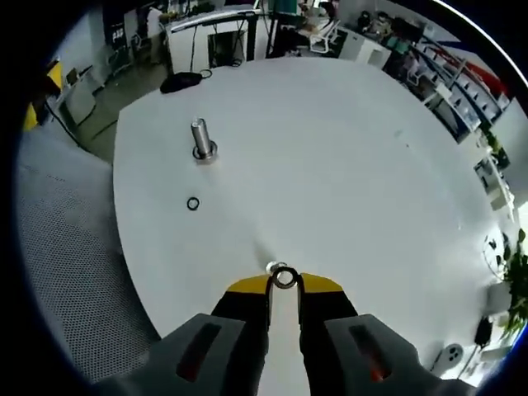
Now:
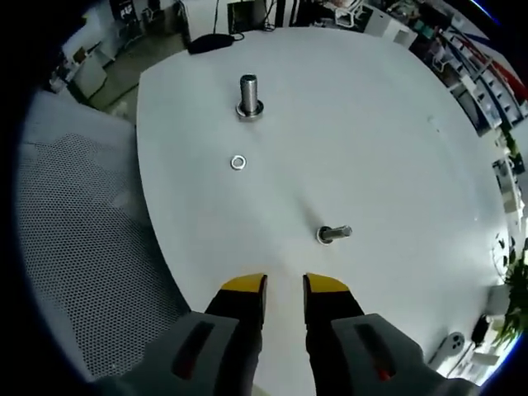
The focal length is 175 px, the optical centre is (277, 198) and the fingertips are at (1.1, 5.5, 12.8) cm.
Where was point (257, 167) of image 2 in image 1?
[211, 207]
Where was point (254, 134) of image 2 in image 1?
[209, 175]
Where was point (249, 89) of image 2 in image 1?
[199, 133]
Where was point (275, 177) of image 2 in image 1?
[226, 217]
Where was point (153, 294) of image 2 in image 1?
[127, 321]
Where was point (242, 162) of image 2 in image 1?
[197, 203]
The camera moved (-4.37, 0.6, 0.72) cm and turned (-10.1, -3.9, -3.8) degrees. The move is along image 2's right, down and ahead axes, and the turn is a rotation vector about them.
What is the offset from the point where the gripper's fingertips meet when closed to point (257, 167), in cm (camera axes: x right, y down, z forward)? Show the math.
Match in image 1: (211, 207)
Lens distortion: too large to triangulate
Depth by eye ~ 19.9 cm
Right of the camera = (x - centre x) * depth / focal length = (257 - 277) * 19.9 / 175 = -2.3 cm
Down from the camera = (y - centre y) * depth / focal length = (167 - 198) * 19.9 / 175 = -3.5 cm
From the fingertips = (right, down, depth) - fingertips = (-2.3, -3.5, 19.9) - (1.1, 5.5, 12.8) = (-3.4, -9.0, 7.1) cm
If I closed now, would that point be between the fingertips? no
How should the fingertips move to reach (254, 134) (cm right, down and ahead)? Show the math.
Match in image 1: (209, 175)
Lens distortion: too large to triangulate
Depth by eye ~ 21.1 cm
Right of the camera ~ -2.9 cm
Down from the camera ~ -8.1 cm
From the fingertips = (right, down, depth) - fingertips = (-2.9, -8.1, 21.1) - (1.1, 5.5, 12.8) = (-4.0, -13.6, 8.3) cm
If I closed now, would that point be between the fingertips? no
